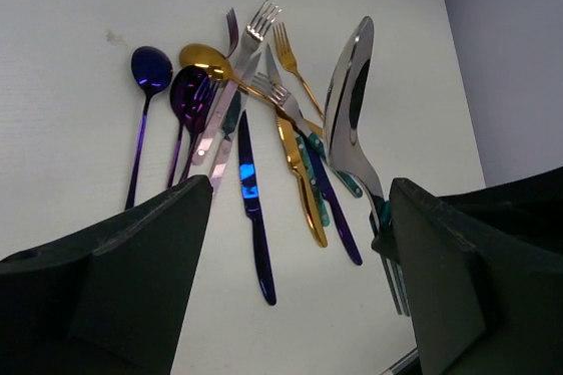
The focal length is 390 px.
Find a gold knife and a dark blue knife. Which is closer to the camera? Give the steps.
Gold knife: at (300, 179), depth ≈ 46.8 cm
Dark blue knife: at (249, 196), depth ≈ 42.3 cm
Depths: 42.3 < 46.8
Closer: dark blue knife
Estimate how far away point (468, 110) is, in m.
0.750
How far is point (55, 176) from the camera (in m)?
0.318
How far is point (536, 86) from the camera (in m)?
0.705
